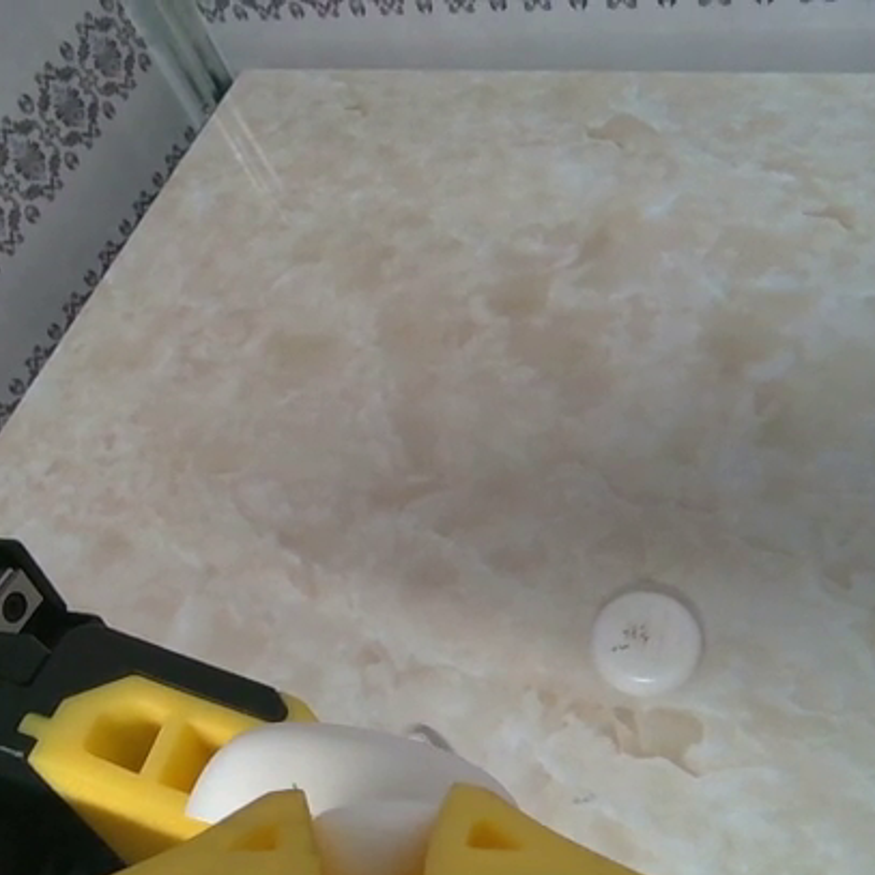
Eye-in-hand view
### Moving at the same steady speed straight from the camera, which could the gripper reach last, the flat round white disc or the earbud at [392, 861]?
The flat round white disc.

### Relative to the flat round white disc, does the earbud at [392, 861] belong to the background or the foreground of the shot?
The foreground.

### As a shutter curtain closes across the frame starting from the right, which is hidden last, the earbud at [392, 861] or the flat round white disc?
The earbud.

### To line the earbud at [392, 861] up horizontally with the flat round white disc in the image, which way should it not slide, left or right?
Left.

